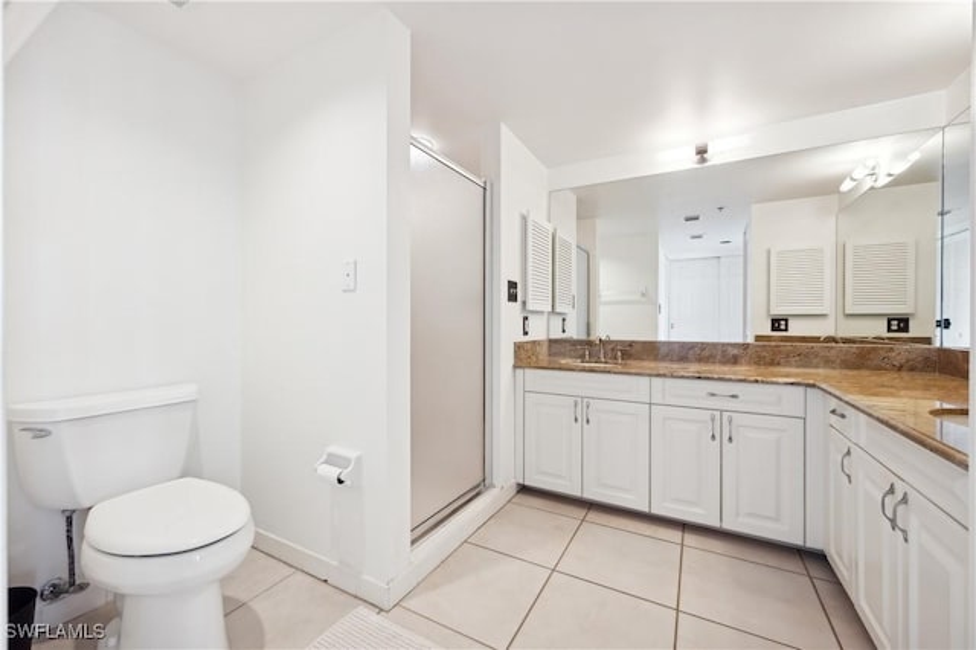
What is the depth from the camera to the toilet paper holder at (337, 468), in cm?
160.1
